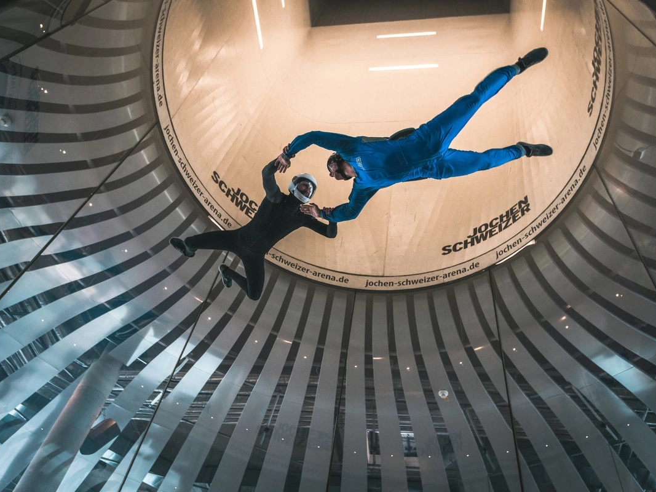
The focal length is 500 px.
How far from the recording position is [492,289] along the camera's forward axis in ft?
15.8

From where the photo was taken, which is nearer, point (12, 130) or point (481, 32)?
point (12, 130)

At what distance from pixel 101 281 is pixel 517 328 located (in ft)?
11.5

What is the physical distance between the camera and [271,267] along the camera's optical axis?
5102mm

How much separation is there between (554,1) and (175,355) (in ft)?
14.5

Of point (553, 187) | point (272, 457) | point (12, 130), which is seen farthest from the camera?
point (553, 187)

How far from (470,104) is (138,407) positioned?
10.7 feet

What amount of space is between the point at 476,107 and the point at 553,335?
1985 millimetres

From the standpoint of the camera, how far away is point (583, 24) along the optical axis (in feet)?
13.4

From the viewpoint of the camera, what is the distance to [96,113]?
381 cm

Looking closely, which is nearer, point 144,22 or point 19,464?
point 19,464

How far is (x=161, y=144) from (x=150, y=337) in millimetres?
1659

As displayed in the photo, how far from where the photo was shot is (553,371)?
3.94 metres

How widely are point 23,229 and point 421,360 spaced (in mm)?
3342

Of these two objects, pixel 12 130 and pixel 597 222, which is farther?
pixel 597 222

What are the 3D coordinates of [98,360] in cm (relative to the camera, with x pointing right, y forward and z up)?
(-166, 362, -82)

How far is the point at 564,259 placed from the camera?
4398 millimetres

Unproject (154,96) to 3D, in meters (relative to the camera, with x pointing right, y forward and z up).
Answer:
(-1.47, 4.23, 1.26)

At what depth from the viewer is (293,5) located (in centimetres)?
525

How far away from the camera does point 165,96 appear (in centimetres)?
431

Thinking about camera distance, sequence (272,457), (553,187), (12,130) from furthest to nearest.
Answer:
(553,187) → (272,457) → (12,130)

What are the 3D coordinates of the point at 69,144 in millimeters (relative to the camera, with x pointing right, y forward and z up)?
(-1851, 3591, 729)

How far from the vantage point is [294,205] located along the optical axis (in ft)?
12.6
